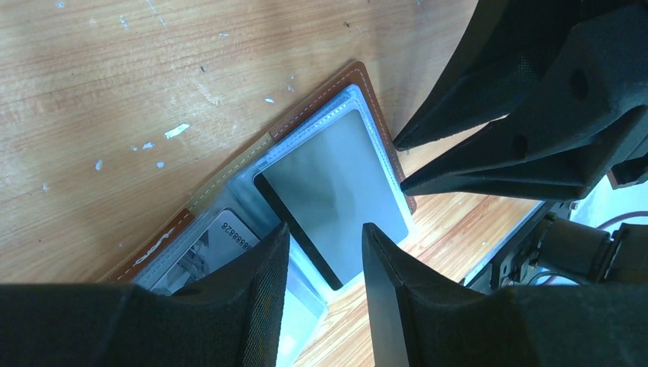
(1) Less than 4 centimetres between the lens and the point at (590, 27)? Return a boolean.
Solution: false
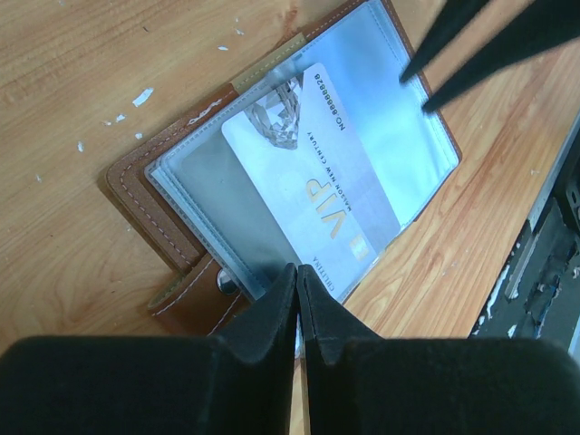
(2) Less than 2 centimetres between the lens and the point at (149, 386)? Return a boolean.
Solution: false
